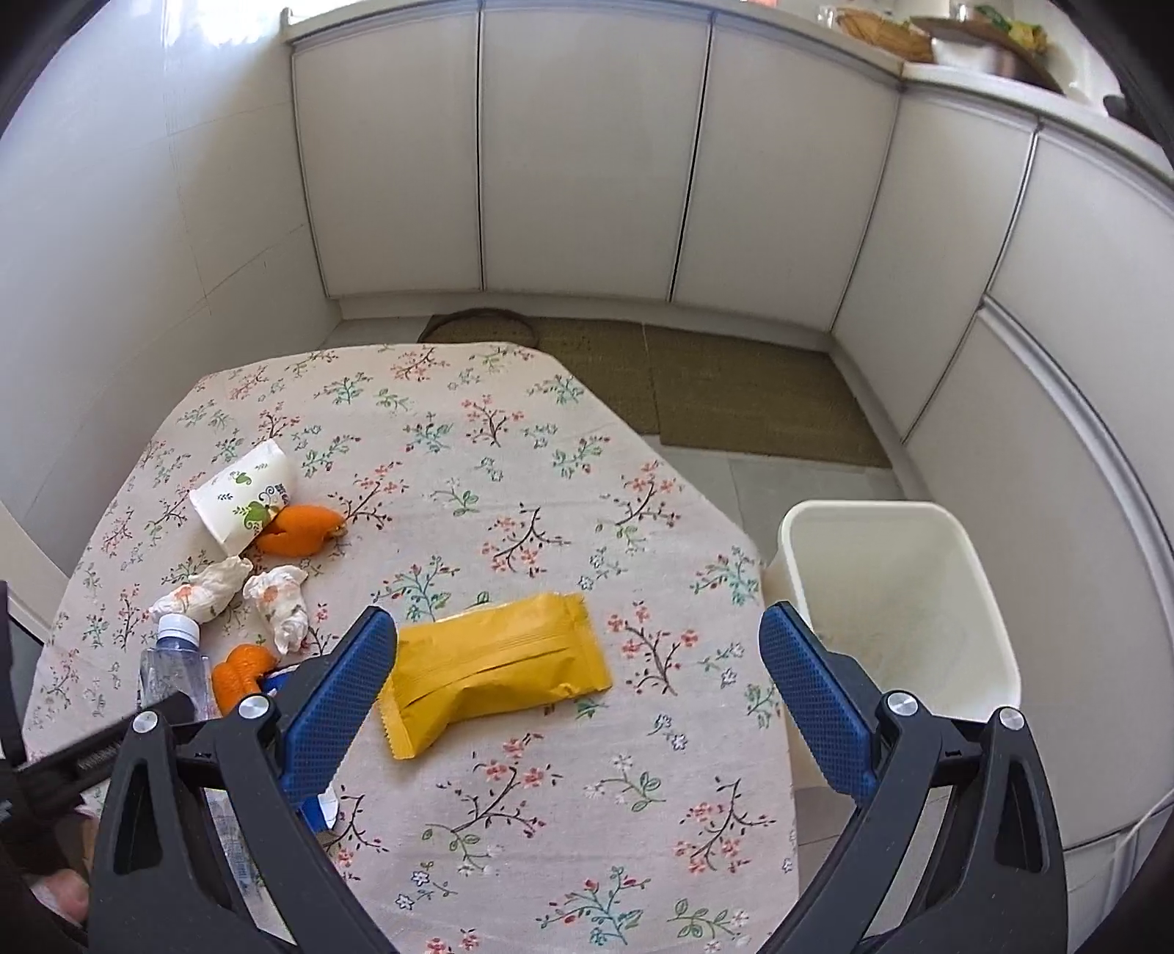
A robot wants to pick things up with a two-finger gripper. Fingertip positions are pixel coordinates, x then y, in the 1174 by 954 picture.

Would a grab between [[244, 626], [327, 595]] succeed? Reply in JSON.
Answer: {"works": true}

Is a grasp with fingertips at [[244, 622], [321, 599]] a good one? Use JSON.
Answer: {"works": true}

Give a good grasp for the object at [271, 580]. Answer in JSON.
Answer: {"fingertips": [[255, 622], [314, 595]]}

